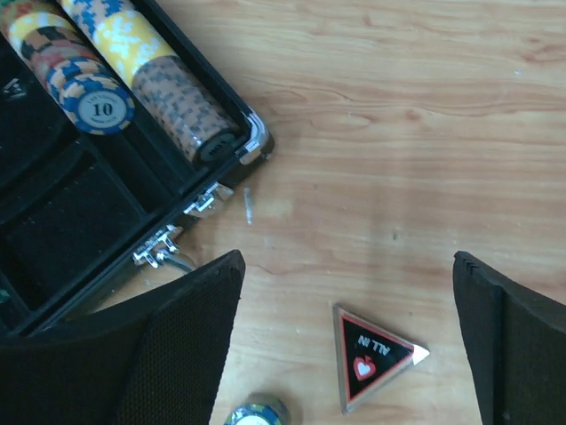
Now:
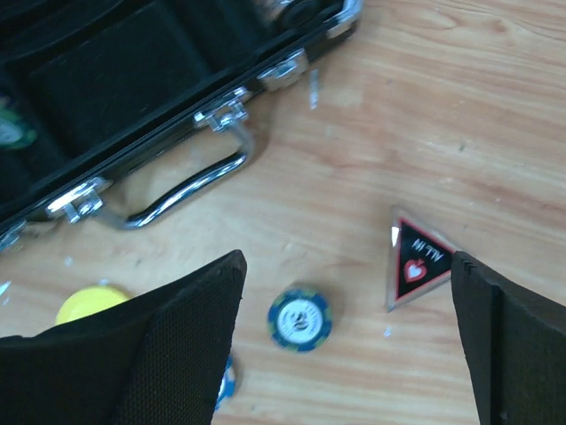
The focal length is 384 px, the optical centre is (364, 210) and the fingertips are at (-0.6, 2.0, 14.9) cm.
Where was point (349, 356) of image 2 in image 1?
out of view
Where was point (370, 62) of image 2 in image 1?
[295, 172]
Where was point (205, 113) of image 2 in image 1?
[142, 252]
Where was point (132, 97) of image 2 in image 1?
[91, 240]
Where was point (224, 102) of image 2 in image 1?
[158, 239]
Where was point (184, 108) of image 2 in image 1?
[126, 249]
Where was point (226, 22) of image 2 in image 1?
[162, 163]
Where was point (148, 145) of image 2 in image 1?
[107, 279]
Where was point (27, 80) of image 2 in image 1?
[5, 242]
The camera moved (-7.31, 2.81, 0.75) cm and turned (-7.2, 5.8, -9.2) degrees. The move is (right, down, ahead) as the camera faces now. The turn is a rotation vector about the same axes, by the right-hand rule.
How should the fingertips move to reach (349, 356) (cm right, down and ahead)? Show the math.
Same point in image 1: out of view, so can't triangulate
Estimated depth ≈ 25.6 cm
Right of the camera = (x - centre x) * depth / focal length = (349 - 364) * 25.6 / 384 = -1.0 cm
Down from the camera = (y - centre y) * depth / focal length = (356 - 210) * 25.6 / 384 = 9.7 cm
Offset = (right, down, depth) - fingertips = (-1.0, 9.7, 25.6) - (-0.6, 2.0, 14.9) = (-0.4, 7.7, 10.7) cm
Between the fingers? no
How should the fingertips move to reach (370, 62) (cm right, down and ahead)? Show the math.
Same point in image 1: (295, 172)
Lens distortion: small
With the camera's turn undone = (295, 172) rotated by (7.2, -5.8, 9.2) degrees = (263, 107)
Disparity in x = 263 - 370 = -107 px
Pixels from centre = 263 - 364 = -101 px
Depth = (focal length * move right - pixels from centre * move ahead) / disparity = (384 * (-7.31) - (-101) * 0.75) / (-107) = (-2807.04 - (-75.75)) / (-107) = -2731.29 / (-107) = 25.5 cm
Right of the camera = (x - centre x) * depth / focal length = (370 - 364) * 25.5 / 384 = 0.4 cm
Down from the camera = (y - centre y) * depth / focal length = (62 - 210) * 25.5 / 384 = -9.8 cm
Offset = (right, down, depth) - fingertips = (0.4, -9.8, 25.5) - (-0.6, 2.0, 14.9) = (1.0, -11.8, 10.6) cm
Between the fingers? no
